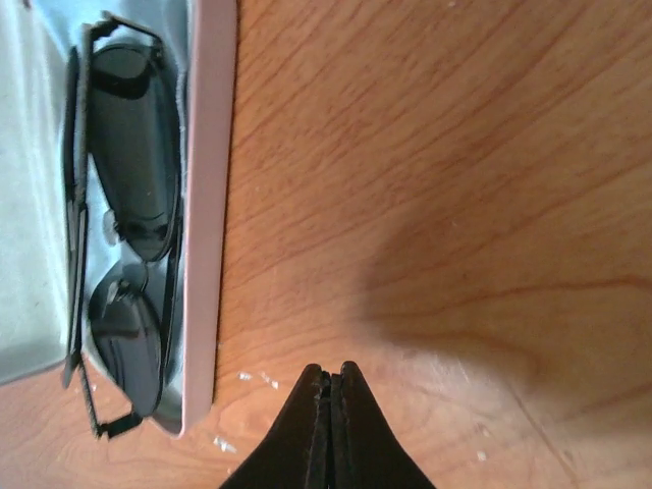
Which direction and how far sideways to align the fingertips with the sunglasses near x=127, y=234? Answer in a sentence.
Compared with the fingertips, the sunglasses near x=127, y=234 sits off to the side by 6.3 centimetres left.

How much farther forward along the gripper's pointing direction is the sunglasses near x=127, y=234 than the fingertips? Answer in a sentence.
The remaining forward travel before the fingers are even with the sunglasses near x=127, y=234 is 3.9 centimetres.

